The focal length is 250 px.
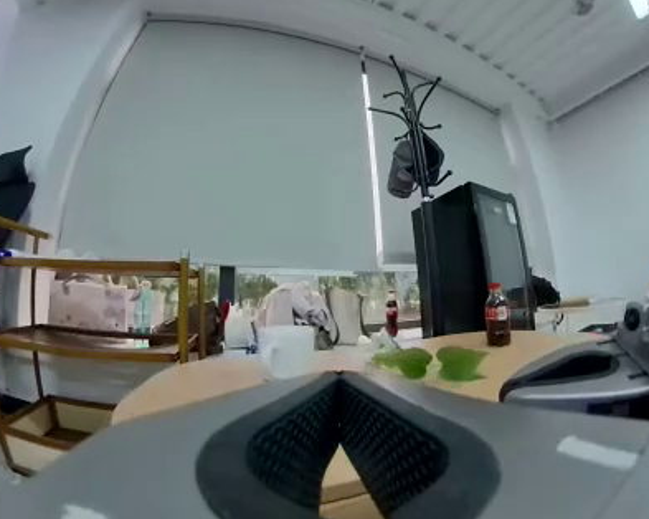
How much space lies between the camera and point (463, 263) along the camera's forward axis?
37.86 inches

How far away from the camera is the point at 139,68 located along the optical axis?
1.175 meters

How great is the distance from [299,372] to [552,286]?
2.392 metres

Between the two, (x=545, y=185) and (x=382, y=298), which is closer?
(x=382, y=298)

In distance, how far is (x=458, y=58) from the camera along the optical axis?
1803 mm

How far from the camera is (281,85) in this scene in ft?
4.802

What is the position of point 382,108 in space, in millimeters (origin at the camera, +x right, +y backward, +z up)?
(428, -1692, 1158)

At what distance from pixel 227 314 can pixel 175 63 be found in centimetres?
163.3

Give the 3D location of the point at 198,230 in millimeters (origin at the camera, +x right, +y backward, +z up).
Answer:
(-624, -1176, 141)

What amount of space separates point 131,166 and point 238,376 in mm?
1297

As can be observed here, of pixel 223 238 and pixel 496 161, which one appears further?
pixel 496 161

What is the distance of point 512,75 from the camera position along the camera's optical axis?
202.7 cm

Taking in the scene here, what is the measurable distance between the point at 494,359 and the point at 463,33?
2864mm

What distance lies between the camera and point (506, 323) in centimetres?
53.2

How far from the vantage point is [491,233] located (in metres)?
0.928

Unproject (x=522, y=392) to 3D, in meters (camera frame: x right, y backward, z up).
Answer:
(0.129, -0.125, -0.089)

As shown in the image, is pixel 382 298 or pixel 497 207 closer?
pixel 497 207

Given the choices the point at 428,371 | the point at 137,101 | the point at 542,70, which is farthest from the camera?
the point at 542,70

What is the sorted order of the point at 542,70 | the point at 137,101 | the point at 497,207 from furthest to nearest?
the point at 542,70, the point at 137,101, the point at 497,207

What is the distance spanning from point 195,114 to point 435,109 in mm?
1908

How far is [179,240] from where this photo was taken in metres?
1.138

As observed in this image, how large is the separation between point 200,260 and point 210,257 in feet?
0.165

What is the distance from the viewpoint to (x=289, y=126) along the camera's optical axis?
56.23 inches
